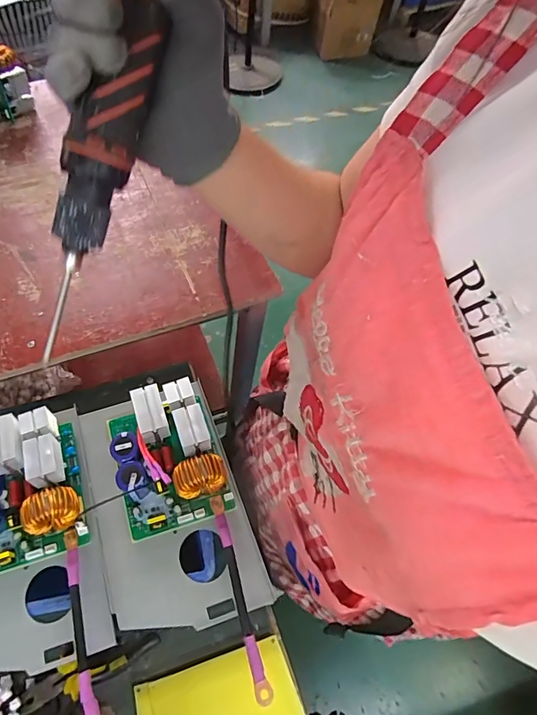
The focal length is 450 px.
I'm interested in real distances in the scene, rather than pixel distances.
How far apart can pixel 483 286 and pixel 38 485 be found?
1.493ft

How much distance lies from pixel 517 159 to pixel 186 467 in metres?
0.400

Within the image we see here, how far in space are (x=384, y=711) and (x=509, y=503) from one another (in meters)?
1.231

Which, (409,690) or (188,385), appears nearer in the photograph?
(188,385)

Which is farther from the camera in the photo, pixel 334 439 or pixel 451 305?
pixel 334 439

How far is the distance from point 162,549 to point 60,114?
3.182ft

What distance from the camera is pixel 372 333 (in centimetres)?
25.0

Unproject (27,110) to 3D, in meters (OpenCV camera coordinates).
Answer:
(-0.534, -0.545, 0.896)

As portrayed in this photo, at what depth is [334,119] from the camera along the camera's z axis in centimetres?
244.2

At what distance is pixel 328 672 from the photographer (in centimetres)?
117.8

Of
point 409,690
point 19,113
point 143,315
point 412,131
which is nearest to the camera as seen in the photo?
point 412,131

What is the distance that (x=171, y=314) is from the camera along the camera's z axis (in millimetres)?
676

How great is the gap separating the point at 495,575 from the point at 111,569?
405mm

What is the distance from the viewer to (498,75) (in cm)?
21.7

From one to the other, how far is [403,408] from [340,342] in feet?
0.185

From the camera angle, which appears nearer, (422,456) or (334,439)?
(422,456)

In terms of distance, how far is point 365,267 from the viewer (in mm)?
258

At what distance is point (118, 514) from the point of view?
49.5cm

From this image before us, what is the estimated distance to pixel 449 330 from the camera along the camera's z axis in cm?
22.0

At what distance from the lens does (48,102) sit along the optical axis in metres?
0.946

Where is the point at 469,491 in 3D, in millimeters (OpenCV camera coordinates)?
(82, 56, 206)

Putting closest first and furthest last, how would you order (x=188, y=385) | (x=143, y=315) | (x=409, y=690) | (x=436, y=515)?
(x=436, y=515) < (x=188, y=385) < (x=143, y=315) < (x=409, y=690)

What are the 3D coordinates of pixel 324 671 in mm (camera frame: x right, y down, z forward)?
(127, 789, 1180)
